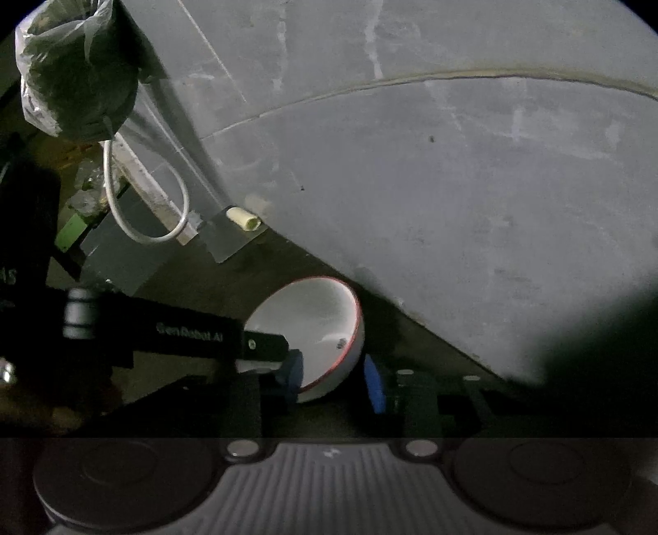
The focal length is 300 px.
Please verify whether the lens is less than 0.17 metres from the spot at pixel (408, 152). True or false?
True.

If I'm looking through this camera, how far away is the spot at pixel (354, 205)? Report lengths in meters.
0.151 metres.

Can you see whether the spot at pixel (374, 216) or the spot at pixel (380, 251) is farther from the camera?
The spot at pixel (380, 251).

